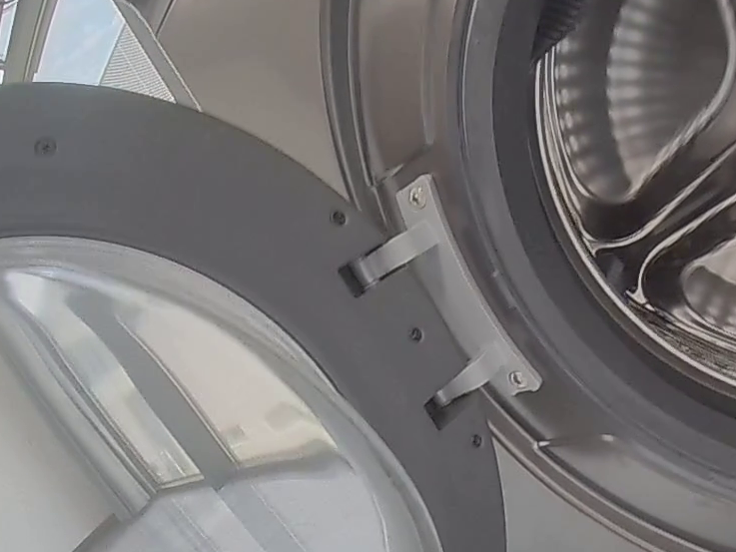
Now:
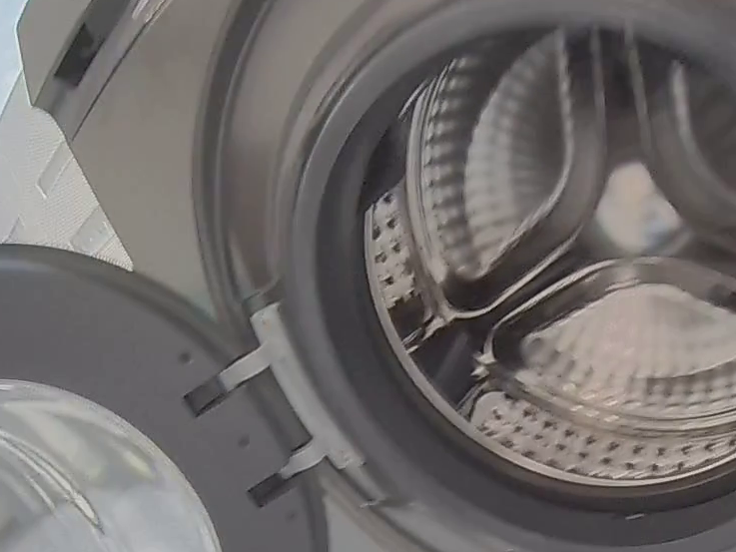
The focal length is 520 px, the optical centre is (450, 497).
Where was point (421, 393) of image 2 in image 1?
[612, 302]
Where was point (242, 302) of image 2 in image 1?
[376, 184]
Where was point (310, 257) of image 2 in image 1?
[485, 94]
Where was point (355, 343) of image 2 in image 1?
[533, 230]
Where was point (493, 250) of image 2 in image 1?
[646, 164]
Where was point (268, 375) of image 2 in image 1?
[420, 272]
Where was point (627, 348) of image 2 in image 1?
out of view
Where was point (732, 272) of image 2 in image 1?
out of view
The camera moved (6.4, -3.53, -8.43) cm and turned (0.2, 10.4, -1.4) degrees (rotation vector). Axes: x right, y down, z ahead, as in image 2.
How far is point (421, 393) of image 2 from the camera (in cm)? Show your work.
Same point in image 1: (612, 302)
Lens distortion: too large to triangulate
Estimated depth ~ 39.6 cm
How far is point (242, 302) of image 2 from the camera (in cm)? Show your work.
Same point in image 1: (376, 184)
Lens distortion: too large to triangulate
Estimated depth ~ 32.7 cm
